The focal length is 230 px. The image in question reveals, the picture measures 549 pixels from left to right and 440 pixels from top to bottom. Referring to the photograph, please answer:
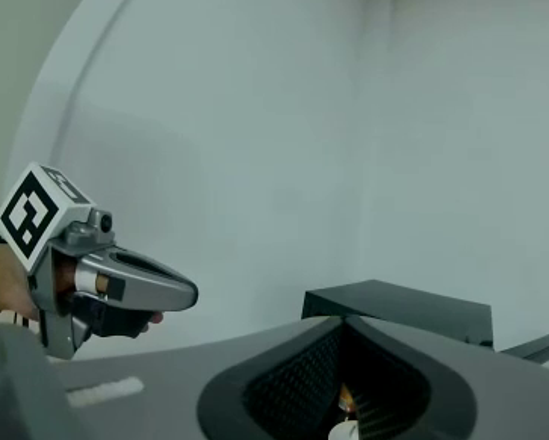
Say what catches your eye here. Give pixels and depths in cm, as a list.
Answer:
- fridge [406,303]: 46.8 cm

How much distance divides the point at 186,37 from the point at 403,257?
99.2 cm

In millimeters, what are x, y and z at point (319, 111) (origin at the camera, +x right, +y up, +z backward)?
(169, 451, -876)

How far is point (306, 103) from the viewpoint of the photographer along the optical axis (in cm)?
83.3

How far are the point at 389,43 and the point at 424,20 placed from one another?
22.3 cm

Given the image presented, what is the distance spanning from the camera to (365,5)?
0.991 metres

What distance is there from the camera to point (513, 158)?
450 mm

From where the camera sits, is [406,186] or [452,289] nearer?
[452,289]

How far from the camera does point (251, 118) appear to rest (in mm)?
714

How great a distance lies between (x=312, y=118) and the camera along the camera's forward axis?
0.858 m

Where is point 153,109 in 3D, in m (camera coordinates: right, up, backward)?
(-0.319, 0.269, -0.551)

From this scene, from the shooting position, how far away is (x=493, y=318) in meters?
0.453

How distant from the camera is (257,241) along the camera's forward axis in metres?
0.769

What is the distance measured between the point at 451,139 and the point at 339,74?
0.600m

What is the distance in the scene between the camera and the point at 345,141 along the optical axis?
3.234 feet

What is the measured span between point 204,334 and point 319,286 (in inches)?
19.52

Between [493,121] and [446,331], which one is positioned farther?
[493,121]
